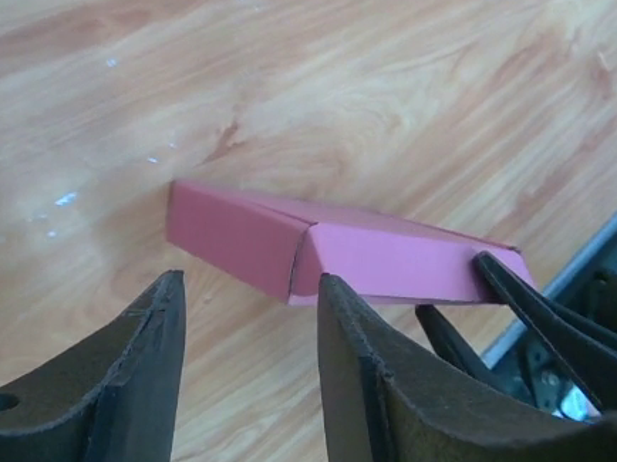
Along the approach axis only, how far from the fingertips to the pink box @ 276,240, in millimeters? 38
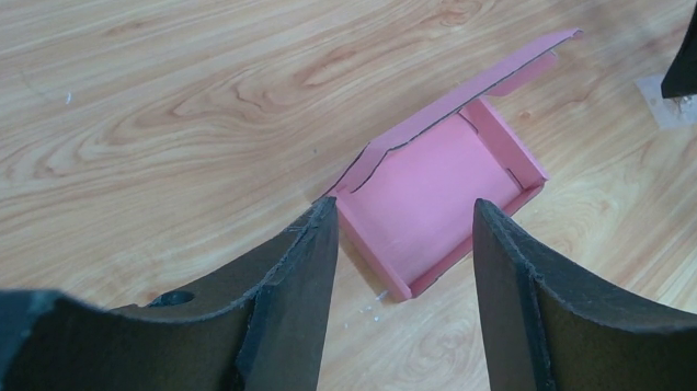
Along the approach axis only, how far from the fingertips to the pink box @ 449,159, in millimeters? 126
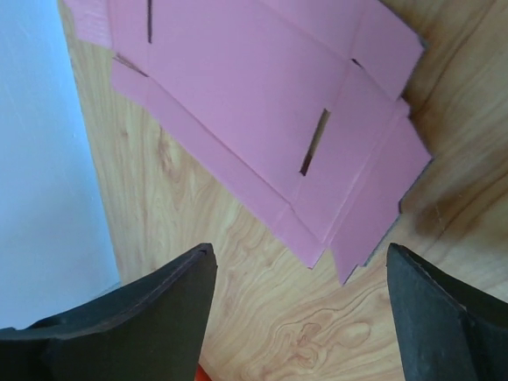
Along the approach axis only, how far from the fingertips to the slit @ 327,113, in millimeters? 41
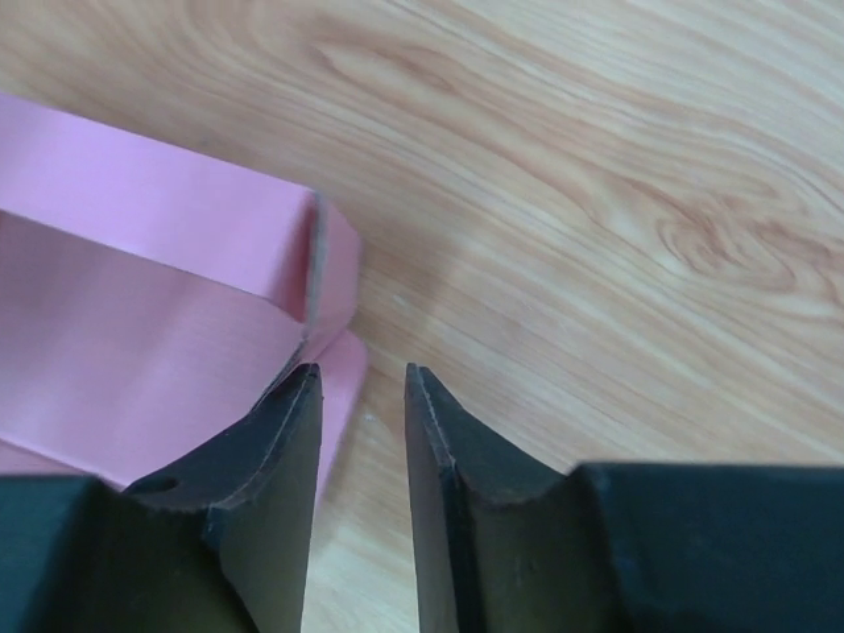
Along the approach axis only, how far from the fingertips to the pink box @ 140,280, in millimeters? 50
